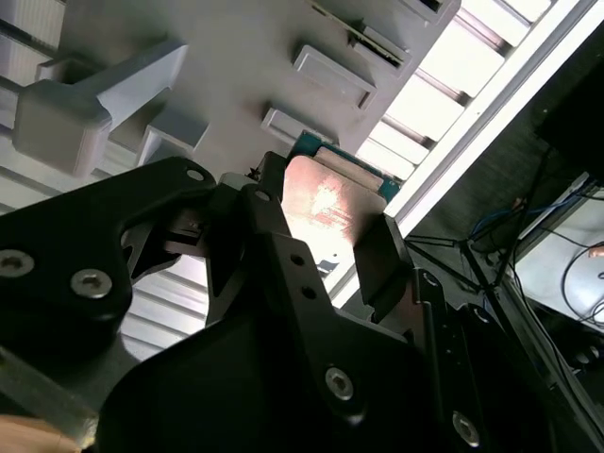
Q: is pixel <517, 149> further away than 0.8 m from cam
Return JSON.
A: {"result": true}
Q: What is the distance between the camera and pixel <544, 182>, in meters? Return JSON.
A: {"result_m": 1.193}
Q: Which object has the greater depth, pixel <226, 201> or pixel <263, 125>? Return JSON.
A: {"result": "pixel <263, 125>"}
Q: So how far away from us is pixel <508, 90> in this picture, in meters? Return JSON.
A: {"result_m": 0.269}
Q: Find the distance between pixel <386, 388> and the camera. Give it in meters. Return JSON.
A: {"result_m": 0.072}
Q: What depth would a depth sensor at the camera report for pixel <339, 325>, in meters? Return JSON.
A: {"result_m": 0.075}
